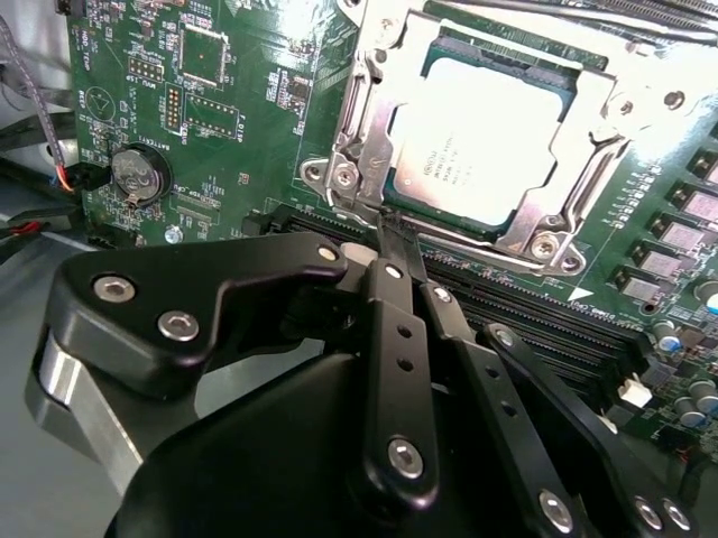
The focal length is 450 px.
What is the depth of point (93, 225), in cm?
19.2
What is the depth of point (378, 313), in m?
0.10
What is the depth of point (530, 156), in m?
0.13
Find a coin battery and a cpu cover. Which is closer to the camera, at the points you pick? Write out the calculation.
Coin battery: pixel (138, 175), depth ≈ 16.7 cm
Cpu cover: pixel (375, 123), depth ≈ 13.7 cm
Compare the depths: 13.7 < 16.7
Answer: cpu cover
